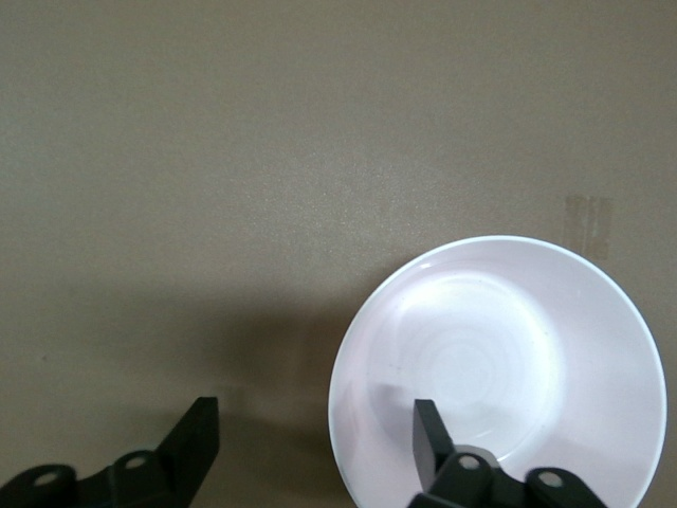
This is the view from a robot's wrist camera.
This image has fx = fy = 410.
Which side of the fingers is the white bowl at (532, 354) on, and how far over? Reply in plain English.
Measured sideways from the fingers, the position of the white bowl is 0.096 metres right.

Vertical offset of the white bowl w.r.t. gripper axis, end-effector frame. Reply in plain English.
According to the wrist camera, the white bowl sits relative to the claw's center line at 0.017 metres up.

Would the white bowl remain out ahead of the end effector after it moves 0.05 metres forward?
No

